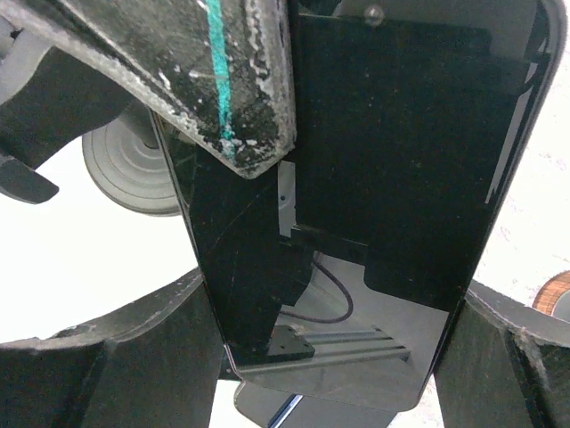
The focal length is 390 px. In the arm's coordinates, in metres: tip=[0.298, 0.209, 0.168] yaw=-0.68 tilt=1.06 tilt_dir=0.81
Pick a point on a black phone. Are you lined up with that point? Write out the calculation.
Black phone: pixel (382, 152)
Going straight down, the gripper lands at: (326, 258)
Error right in the picture: about 0.000 m
Error up in the picture: about 0.016 m
Picture right, in the arm's axes = (cos(yaw), sin(yaw)) = (cos(-0.68), sin(-0.68)) = (0.778, -0.629)
Picture up, in the arm's axes = (-sin(yaw), cos(yaw)) = (0.629, 0.778)
Move = error right * picture right + error up * picture up = 0.000 * (0.778, -0.629) + 0.016 * (0.629, 0.778) = (0.010, 0.012) m
Target = tip + move = (0.298, 0.209) + (0.010, 0.012) = (0.308, 0.221) m
Length of the move = sqrt(0.010^2 + 0.012^2) = 0.016 m
Lined up (within 0.02 m)? 0.016 < 0.02, so yes
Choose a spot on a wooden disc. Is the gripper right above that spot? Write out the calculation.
Wooden disc: pixel (554, 290)
Going straight down, the gripper lands at: (326, 258)
Error right in the picture: about 0.213 m
Error up in the picture: about -0.017 m
Picture right, in the arm's axes = (cos(yaw), sin(yaw)) = (cos(-0.68), sin(-0.68)) = (0.778, -0.629)
Picture up, in the arm's axes = (-sin(yaw), cos(yaw)) = (0.629, 0.778)
Move = error right * picture right + error up * picture up = 0.213 * (0.778, -0.629) + (-0.017) * (0.629, 0.778) = (0.155, -0.147) m
Target = tip + move = (0.298, 0.209) + (0.155, -0.147) = (0.453, 0.062) m
Length of the move = sqrt(0.155^2 + (-0.147)^2) = 0.214 m
Lined up (within 0.02 m)? 0.214 >= 0.02, so no
